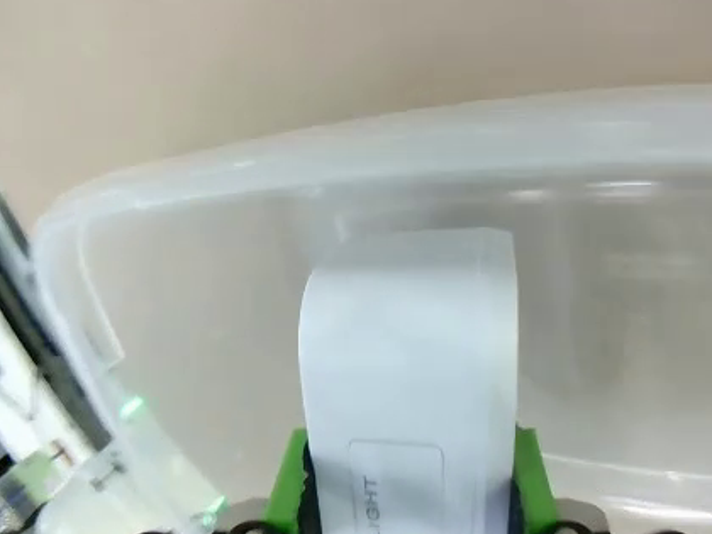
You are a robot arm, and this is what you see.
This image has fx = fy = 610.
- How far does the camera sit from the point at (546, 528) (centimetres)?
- 10 cm
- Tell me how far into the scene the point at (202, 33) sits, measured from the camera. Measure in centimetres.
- 24 cm
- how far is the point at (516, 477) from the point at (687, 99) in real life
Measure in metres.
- 0.11 m
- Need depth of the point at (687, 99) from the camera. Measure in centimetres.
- 15 cm
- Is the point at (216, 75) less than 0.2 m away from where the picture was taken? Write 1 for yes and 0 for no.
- 0
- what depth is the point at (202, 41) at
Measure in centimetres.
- 24 cm
